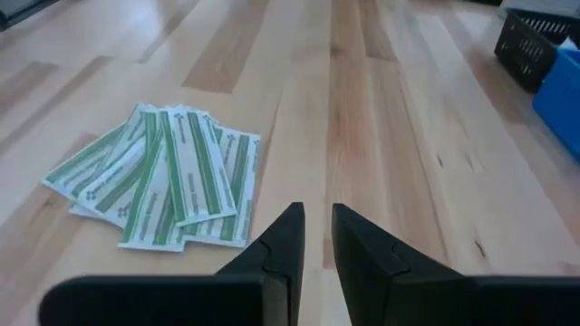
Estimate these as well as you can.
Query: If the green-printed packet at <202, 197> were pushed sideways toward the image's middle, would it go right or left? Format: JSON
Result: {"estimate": "right"}
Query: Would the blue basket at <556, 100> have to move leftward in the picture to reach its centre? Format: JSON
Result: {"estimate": "yes"}
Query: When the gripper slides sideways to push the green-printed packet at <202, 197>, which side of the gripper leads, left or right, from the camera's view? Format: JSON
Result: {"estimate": "left"}
